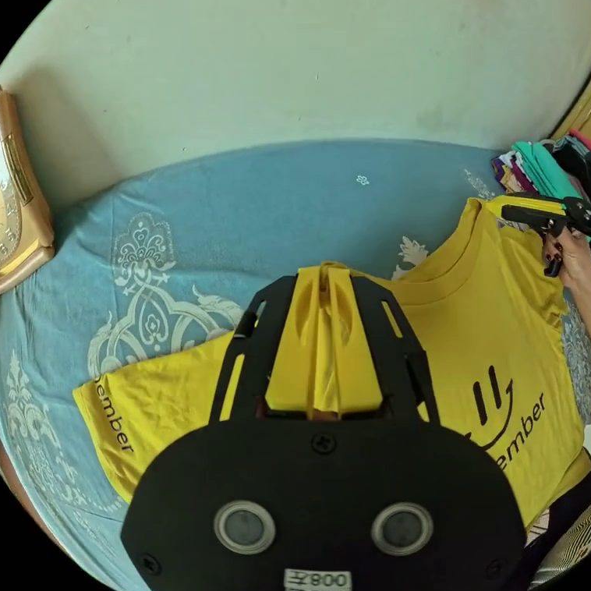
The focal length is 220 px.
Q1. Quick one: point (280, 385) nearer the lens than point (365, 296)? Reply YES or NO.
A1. YES

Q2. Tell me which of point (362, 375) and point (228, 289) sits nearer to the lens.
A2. point (362, 375)

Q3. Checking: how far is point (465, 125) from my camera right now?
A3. 41.5 centimeters

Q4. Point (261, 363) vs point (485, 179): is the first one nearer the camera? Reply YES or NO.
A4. YES

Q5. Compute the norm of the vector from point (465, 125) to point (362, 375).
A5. 82.6 centimeters

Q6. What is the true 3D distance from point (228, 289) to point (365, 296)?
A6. 21.6 centimeters

